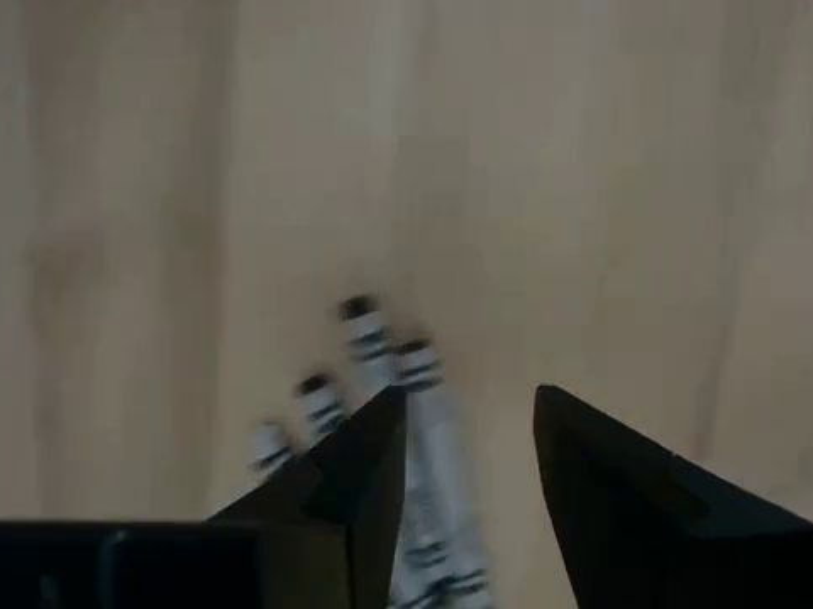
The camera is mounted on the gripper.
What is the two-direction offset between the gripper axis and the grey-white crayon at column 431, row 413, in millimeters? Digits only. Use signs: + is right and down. (-9, 20)
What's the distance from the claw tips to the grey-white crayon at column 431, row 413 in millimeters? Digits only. 36
